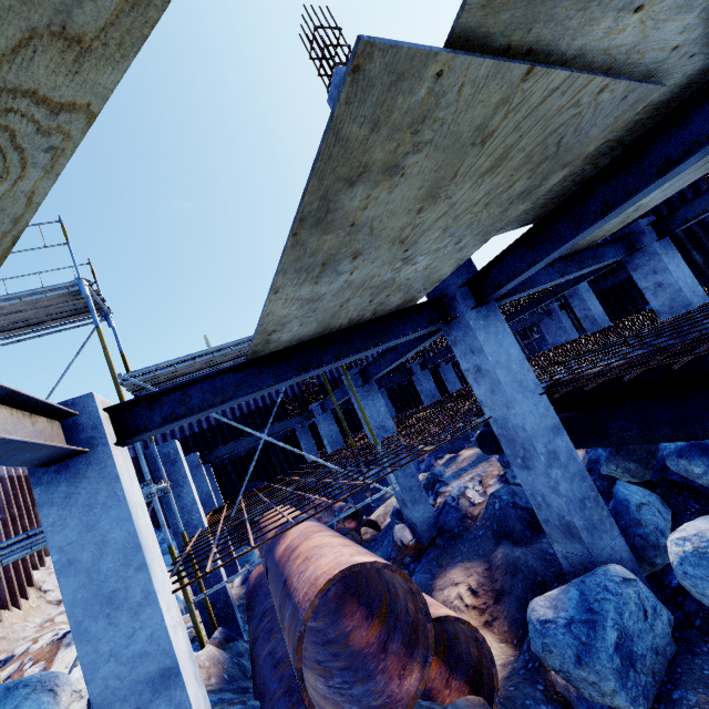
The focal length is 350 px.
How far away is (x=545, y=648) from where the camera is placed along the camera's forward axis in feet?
13.1

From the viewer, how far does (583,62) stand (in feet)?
5.93

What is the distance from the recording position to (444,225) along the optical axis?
2.82 meters

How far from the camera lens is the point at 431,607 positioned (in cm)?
416

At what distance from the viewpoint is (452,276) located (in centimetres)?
512

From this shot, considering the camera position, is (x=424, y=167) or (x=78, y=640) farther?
(x=78, y=640)

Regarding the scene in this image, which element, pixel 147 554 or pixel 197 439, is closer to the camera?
pixel 147 554

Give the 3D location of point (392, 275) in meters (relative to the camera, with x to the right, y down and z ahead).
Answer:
(0.37, -0.76, 3.40)

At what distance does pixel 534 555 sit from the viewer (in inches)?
241

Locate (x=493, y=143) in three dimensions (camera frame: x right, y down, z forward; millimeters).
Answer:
(796, -1208, 2029)

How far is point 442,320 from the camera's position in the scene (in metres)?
5.17

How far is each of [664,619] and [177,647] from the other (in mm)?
5060

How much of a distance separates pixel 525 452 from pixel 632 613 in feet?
6.25

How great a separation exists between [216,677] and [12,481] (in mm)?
12641

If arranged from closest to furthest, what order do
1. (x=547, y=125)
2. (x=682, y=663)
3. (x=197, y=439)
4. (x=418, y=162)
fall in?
1. (x=418, y=162)
2. (x=547, y=125)
3. (x=682, y=663)
4. (x=197, y=439)

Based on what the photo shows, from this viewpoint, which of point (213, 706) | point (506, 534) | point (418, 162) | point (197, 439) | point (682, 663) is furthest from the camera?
point (197, 439)

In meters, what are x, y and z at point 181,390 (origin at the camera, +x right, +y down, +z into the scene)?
(-1.87, 0.39, 3.82)

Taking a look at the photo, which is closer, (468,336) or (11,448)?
(11,448)

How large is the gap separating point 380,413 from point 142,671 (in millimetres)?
7140

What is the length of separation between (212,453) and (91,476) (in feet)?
33.8

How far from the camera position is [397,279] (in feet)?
11.8

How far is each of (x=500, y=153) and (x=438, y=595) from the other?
7756mm

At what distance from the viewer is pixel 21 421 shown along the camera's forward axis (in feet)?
8.39
